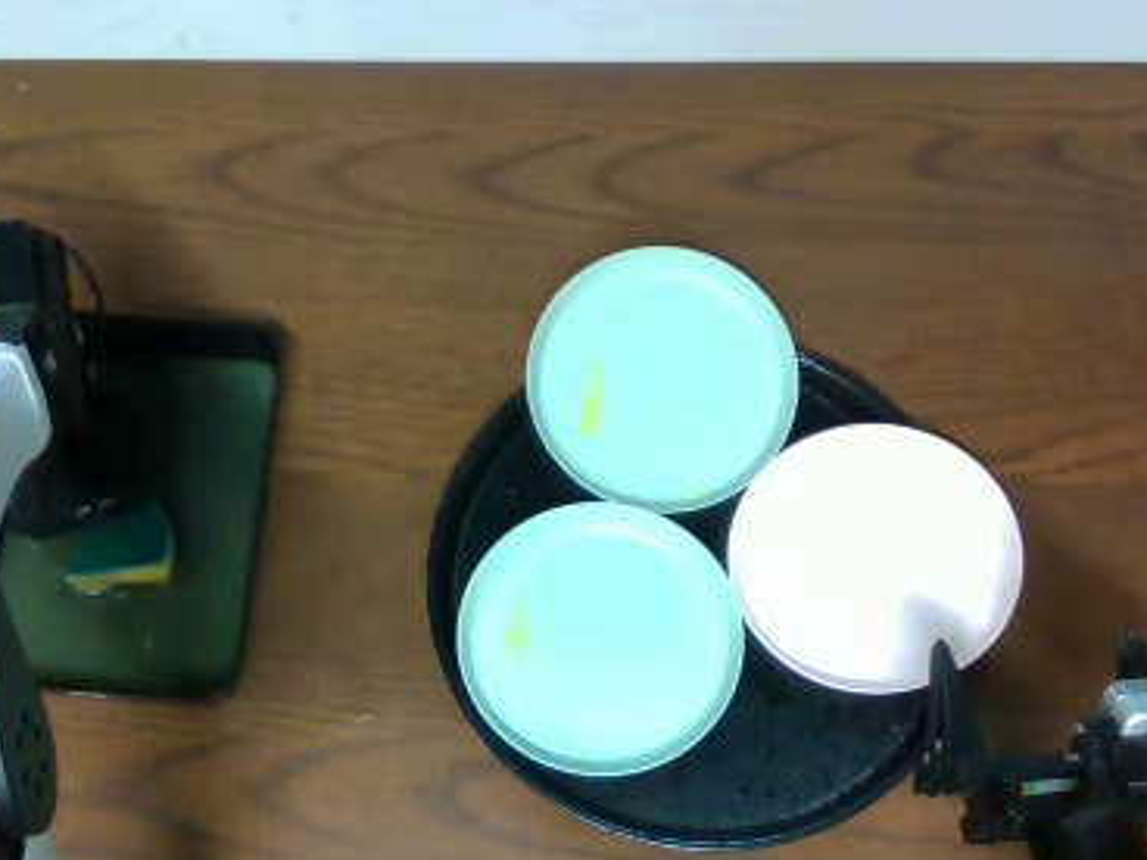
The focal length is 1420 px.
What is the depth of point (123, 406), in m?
0.868
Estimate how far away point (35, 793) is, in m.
0.533
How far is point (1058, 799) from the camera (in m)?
0.685
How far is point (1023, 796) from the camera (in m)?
0.685
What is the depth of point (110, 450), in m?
0.830
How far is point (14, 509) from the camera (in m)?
0.857
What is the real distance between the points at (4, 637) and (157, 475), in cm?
34.2
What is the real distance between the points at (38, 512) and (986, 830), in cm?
56.6
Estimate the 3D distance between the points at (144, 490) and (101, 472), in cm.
5.1
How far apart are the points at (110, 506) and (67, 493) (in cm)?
3.4
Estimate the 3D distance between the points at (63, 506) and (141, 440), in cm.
6.1
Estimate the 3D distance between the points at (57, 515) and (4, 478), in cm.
23.3
